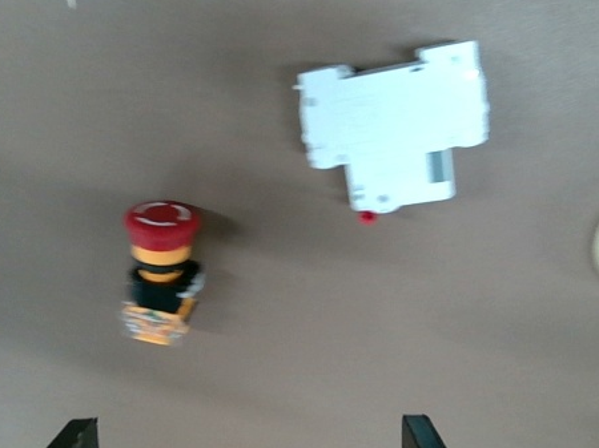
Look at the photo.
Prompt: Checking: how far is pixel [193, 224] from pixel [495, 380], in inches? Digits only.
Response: 7.7

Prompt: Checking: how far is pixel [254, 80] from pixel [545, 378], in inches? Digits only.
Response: 9.1

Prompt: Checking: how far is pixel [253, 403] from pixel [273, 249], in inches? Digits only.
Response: 4.4

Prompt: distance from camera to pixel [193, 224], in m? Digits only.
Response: 0.273

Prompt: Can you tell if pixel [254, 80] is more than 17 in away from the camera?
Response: no

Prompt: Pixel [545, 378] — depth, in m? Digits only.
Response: 0.296

